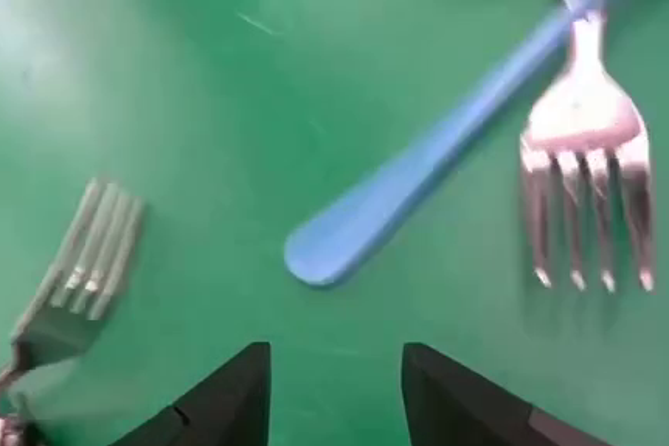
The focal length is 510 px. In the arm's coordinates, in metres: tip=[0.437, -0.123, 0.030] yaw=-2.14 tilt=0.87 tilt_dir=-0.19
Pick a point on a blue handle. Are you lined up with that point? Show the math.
Blue handle: pixel (409, 170)
Spot straight below the gripper: (373, 388)
Gap right in the image ~ 0.017 m
Gap up in the image ~ 0.061 m
Image right, in the arm's axes = (cos(yaw), sin(yaw)) = (cos(-2.14), sin(-2.14)) = (-0.539, -0.842)
Image up, in the arm's axes = (-sin(yaw), cos(yaw)) = (0.842, -0.539)
Move = gap right * image right + gap up * image up = 0.017 * (-0.539, -0.842) + 0.061 * (0.842, -0.539) = (0.042, -0.047) m
Goal = tip + move = (0.437, -0.123) + (0.042, -0.047) = (0.479, -0.170) m
Length of the move = sqrt(0.042**2 + (-0.047)**2) = 0.063 m
Lined up (within 0.02 m)? 0.063 >= 0.02, so no
